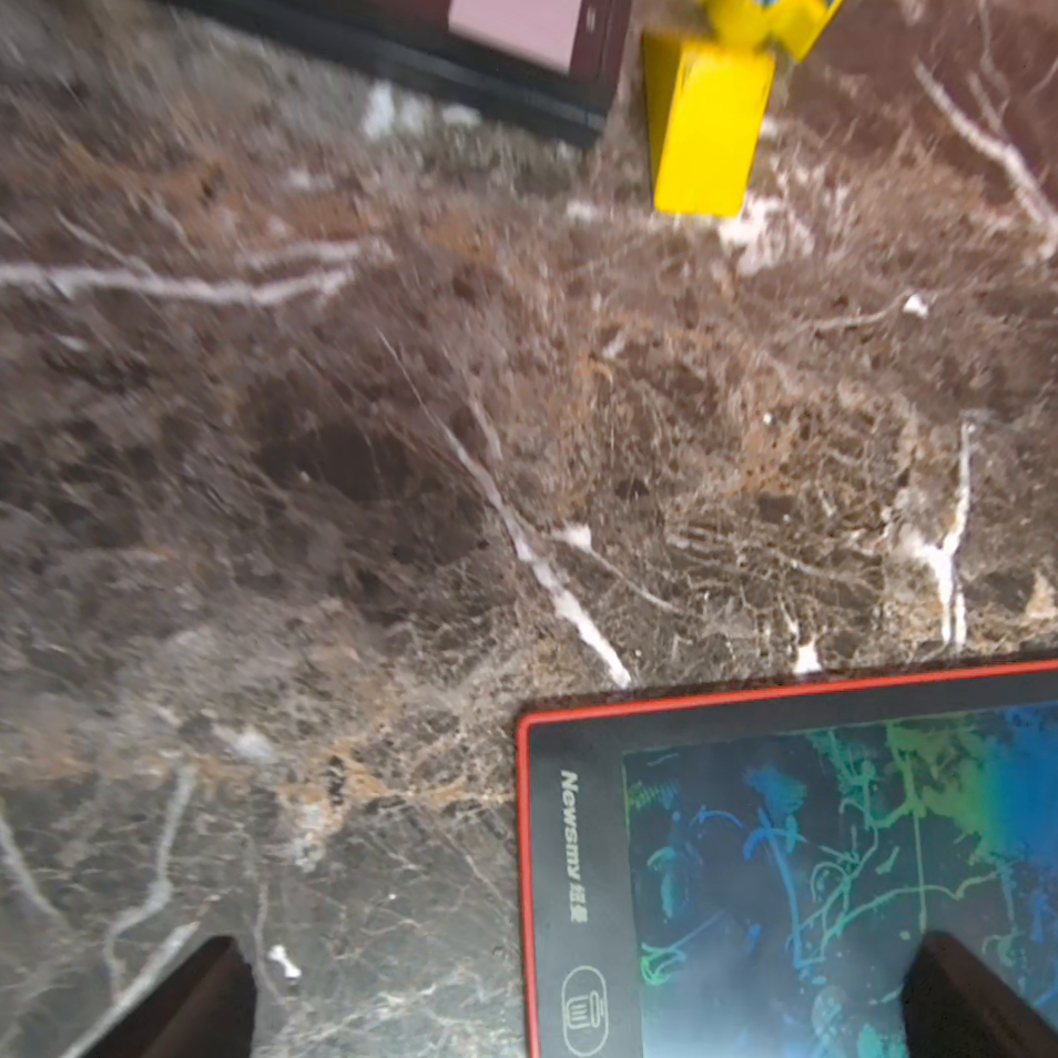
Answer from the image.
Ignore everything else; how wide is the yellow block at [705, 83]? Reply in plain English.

In reality, the yellow block at [705, 83] is 1.3 in wide.

